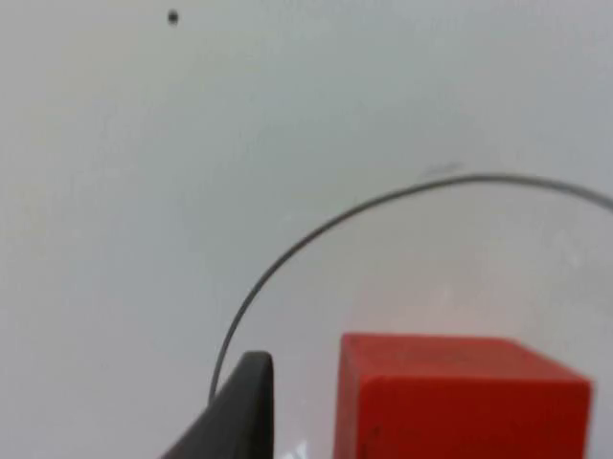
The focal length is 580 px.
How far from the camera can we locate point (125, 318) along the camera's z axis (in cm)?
17.8

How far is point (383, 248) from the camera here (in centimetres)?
17.0

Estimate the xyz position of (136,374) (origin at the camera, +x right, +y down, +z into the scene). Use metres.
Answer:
(-0.050, 0.038, 0.175)

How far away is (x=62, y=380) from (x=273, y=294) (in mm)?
68

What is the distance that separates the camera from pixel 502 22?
170 millimetres

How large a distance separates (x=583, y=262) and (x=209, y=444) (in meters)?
0.133

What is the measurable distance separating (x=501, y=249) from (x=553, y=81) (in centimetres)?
5.1

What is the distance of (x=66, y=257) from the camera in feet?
0.566

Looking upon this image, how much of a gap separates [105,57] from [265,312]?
89mm

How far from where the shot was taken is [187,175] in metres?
0.174

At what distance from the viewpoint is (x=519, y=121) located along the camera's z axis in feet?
0.560

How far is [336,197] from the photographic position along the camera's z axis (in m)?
0.170

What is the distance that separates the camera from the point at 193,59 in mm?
174

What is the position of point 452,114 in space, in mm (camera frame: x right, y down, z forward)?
(43, -38, 170)

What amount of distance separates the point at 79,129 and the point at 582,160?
0.148m

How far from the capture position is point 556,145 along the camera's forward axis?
0.171 meters

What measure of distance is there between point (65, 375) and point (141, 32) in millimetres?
104

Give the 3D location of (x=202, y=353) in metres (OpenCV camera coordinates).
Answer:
(-0.031, 0.032, 0.176)
